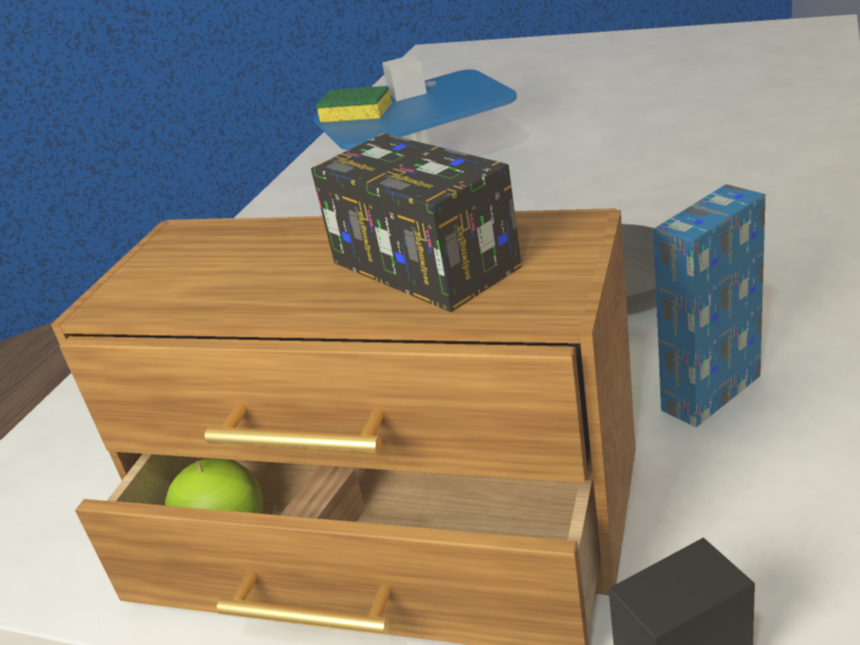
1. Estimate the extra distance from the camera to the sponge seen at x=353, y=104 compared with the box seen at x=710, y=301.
48.9 cm
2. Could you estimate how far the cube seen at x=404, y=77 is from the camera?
126.6 cm
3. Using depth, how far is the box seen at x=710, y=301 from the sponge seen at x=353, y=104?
64.6 cm
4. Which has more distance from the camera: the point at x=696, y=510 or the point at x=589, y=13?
the point at x=589, y=13
